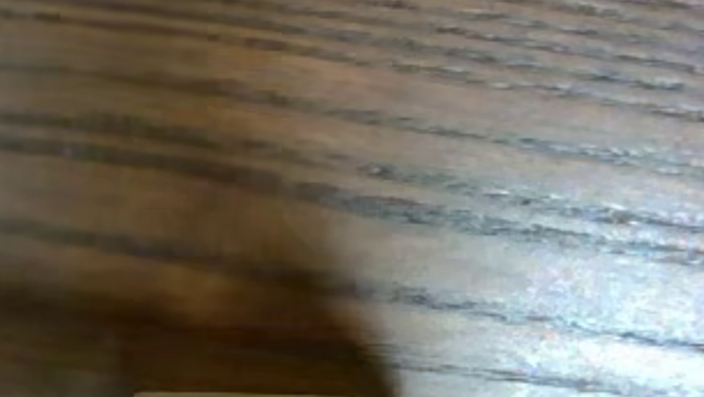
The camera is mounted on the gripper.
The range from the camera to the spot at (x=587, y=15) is 8.5cm.
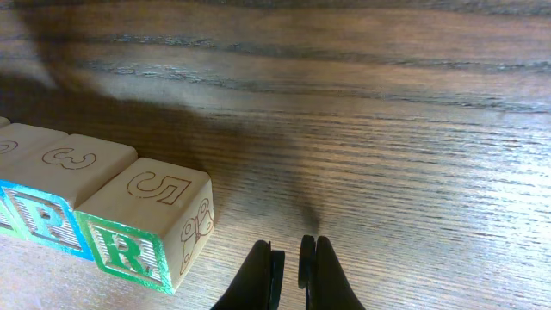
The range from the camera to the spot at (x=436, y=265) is 9.3cm.
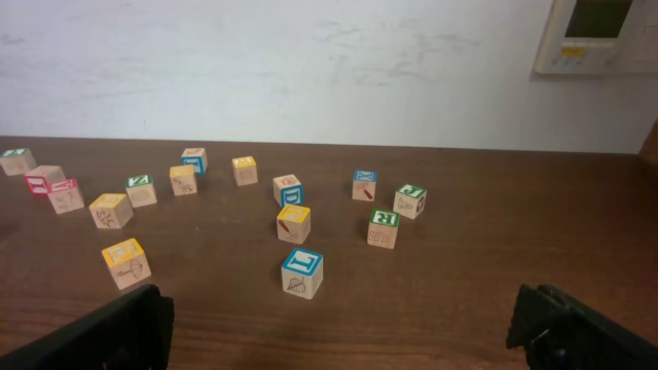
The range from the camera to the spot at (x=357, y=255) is 36.6cm.
